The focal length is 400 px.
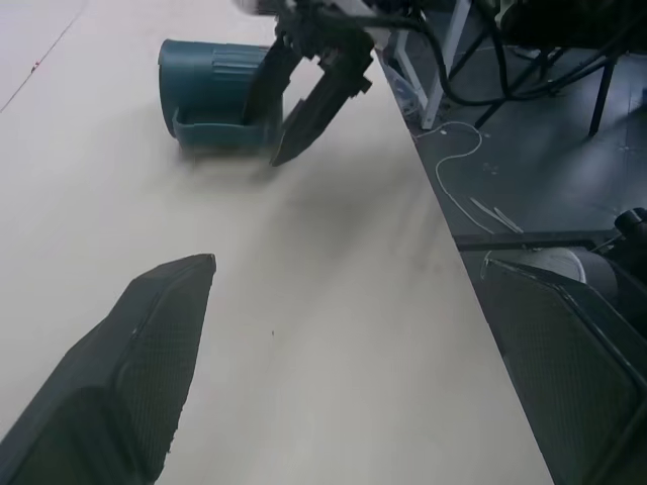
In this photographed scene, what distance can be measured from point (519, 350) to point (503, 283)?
1.5cm

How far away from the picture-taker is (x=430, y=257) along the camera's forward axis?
267 mm

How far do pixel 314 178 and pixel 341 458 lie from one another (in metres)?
0.19

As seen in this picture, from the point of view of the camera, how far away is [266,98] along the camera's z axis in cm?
29.1

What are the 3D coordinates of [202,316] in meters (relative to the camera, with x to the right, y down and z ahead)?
(-0.028, 0.017, 0.091)

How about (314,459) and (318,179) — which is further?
(318,179)

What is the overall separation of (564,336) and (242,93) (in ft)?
0.93

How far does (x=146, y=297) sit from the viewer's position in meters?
0.07

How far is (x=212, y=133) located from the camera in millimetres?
300

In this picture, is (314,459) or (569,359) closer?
(569,359)

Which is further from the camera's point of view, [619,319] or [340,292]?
[340,292]

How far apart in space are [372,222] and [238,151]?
123 millimetres

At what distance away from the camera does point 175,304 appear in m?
0.07

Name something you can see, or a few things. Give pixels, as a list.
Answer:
- mug [217, 96]

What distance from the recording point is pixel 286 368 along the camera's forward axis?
21.1 cm

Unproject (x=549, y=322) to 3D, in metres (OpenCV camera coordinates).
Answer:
(0.043, 0.015, 0.075)

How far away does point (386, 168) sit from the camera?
321 mm

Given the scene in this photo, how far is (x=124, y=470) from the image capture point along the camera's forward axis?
0.06 meters
